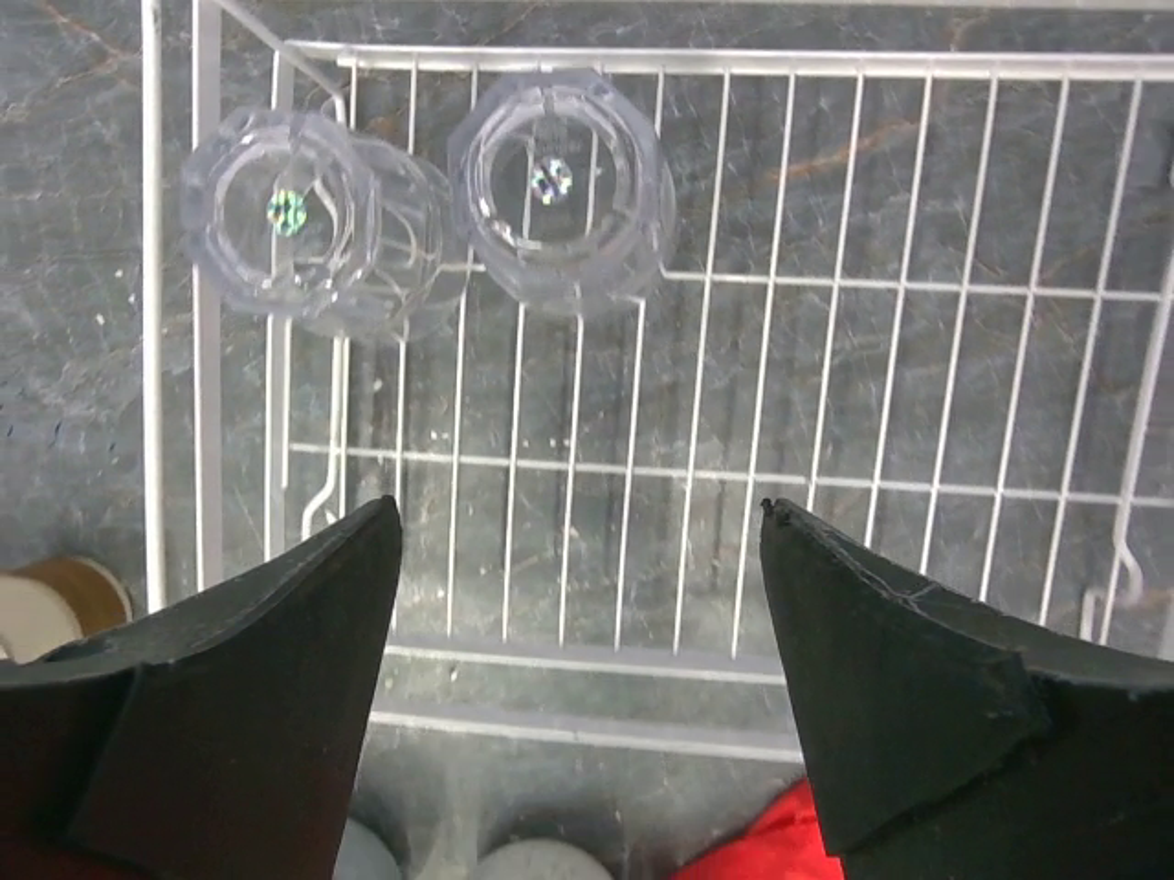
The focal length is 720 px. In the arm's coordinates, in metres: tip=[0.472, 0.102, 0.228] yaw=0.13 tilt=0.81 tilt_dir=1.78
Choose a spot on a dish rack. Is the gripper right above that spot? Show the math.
Dish rack: pixel (699, 475)
Spot straight below the gripper: (614, 441)
Error right in the image ≈ 0.043 m
Error up in the image ≈ -0.017 m
Image right, in the arm's axes = (cos(yaw), sin(yaw)) = (cos(0.13), sin(0.13)) = (0.992, 0.130)
Image up, in the arm's axes = (-sin(yaw), cos(yaw)) = (-0.130, 0.992)
Move = error right * image right + error up * image up = 0.043 * (0.992, 0.130) + (-0.017) * (-0.130, 0.992) = (0.045, -0.011) m
New position = tip + move = (0.472, 0.102) + (0.045, -0.011) = (0.517, 0.091) m
Length of the move = sqrt(0.045^2 + (-0.011)^2) = 0.046 m
Lined up (within 0.02 m)? 0.046 >= 0.02, so no
